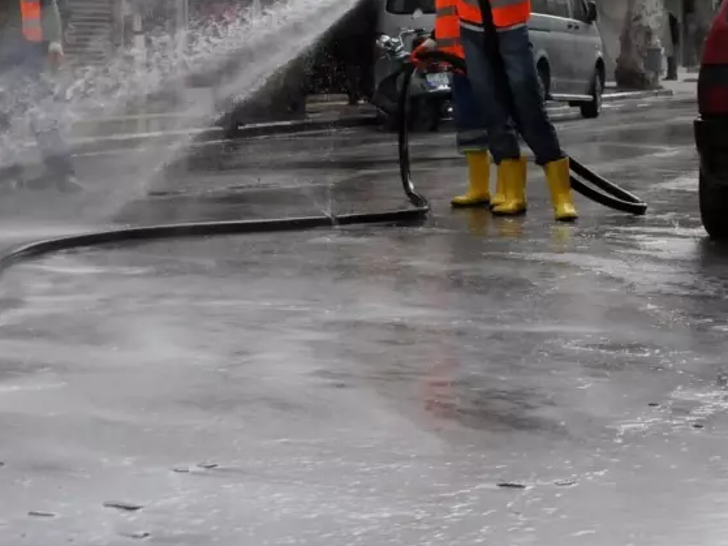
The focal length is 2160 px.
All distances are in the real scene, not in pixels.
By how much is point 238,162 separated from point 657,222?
6268 mm

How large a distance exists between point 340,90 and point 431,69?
64.1 feet

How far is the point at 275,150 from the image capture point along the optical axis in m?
20.0

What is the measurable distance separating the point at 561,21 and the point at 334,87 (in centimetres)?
585

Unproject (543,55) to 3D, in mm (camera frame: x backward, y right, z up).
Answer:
(-25754, 2144, 2595)

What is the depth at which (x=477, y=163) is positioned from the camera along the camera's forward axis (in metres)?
12.3

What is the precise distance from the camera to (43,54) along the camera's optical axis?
43.1 ft

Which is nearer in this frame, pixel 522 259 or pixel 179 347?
pixel 179 347

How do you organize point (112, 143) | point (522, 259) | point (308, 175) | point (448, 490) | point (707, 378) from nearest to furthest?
1. point (448, 490)
2. point (707, 378)
3. point (522, 259)
4. point (308, 175)
5. point (112, 143)

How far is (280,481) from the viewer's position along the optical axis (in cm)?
506

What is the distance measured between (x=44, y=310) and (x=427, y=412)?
2.45m

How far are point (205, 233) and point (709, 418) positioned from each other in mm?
5179

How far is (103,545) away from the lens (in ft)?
14.6

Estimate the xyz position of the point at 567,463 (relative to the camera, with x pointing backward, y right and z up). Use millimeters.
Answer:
(-5337, 502, -470)

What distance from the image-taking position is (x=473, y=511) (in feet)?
15.8

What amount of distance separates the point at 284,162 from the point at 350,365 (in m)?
11.1

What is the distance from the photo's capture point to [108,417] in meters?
5.82

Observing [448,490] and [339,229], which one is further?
[339,229]

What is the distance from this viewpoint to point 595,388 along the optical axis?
21.0 ft

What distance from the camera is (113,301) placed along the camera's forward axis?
8.24 meters

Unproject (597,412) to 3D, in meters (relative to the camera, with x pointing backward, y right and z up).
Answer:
(-6.02, 0.65, -0.39)

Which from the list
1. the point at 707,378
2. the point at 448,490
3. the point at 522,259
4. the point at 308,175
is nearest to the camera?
the point at 448,490
